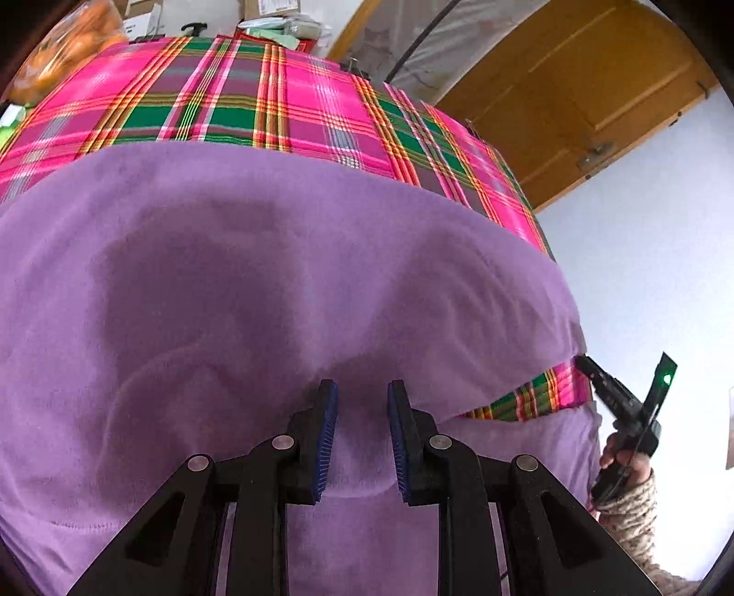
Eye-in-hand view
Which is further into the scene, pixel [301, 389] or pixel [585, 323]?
Pixel [585, 323]
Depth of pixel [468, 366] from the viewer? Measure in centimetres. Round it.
Approximately 18 cm
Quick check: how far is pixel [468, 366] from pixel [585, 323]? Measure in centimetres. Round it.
Approximately 122 cm
